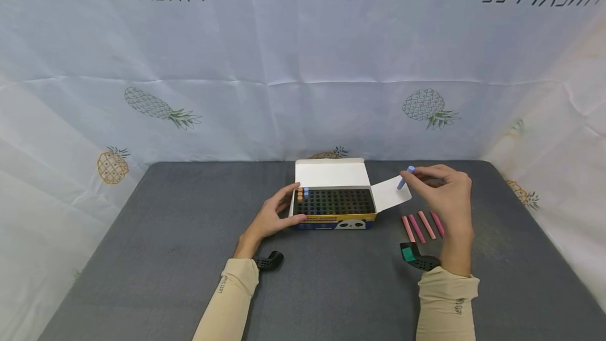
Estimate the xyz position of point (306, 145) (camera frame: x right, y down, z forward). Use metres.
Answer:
(0.011, -0.074, 0.621)

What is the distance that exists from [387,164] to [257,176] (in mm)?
378

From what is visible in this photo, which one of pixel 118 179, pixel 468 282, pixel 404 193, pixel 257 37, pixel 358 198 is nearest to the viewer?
pixel 468 282

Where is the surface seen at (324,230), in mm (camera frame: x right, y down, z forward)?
(49, 153, 534)

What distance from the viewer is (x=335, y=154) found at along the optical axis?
64.7 cm

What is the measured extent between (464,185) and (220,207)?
0.516m

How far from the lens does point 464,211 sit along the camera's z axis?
0.344m

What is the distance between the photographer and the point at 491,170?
65.2 cm

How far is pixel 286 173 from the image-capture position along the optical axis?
2.148 feet

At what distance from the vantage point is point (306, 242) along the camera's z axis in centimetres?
51.6

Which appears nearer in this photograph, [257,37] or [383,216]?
[257,37]

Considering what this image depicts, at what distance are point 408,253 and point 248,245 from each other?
292 millimetres

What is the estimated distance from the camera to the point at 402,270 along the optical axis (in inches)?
18.41

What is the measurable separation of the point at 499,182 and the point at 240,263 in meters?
0.701

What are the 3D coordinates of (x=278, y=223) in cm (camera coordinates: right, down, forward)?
(-5.0, 12.1, 47.8)

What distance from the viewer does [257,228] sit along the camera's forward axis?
48.1cm

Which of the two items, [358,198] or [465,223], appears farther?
[358,198]

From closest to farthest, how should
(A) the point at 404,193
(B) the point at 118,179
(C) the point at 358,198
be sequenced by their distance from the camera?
(A) the point at 404,193 < (C) the point at 358,198 < (B) the point at 118,179

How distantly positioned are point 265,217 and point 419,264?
30.1 centimetres

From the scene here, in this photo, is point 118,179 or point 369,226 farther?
point 118,179

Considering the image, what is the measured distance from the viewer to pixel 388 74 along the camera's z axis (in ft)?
1.487

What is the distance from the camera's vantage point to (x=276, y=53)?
41.2cm

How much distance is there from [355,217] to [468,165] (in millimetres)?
440
